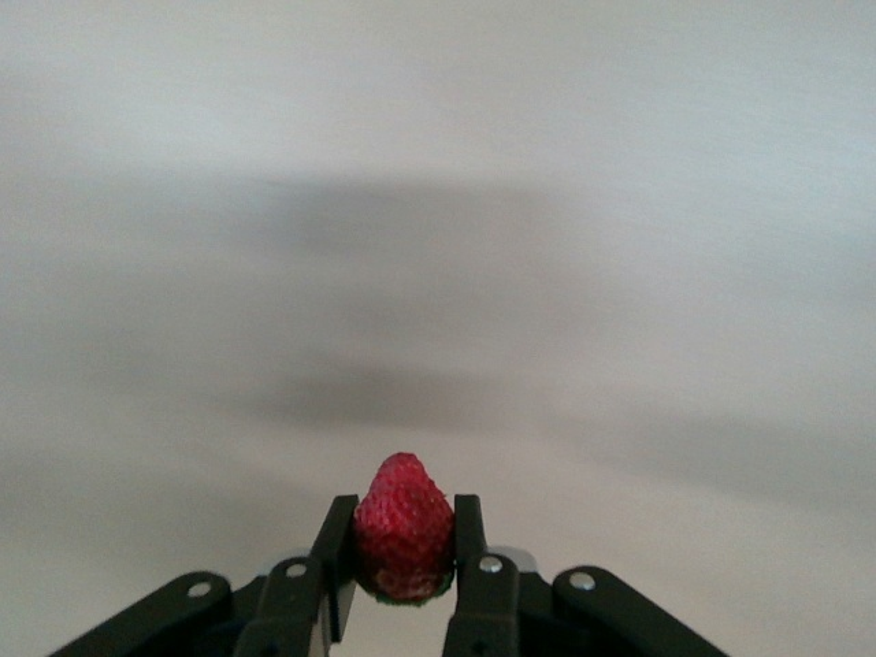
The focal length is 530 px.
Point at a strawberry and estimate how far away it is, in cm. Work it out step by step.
Pixel: (403, 520)
Opposite edges: (403, 453), (403, 602)
Apparent span = 602 - 453 = 149 px
Physical span: about 3.9 cm
Distance = focal length * physical span / apparent span = 530 * 3.9 / 149 = 13.9 cm
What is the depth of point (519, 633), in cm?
9.3
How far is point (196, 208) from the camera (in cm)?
26.0
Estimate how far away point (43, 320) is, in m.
0.292
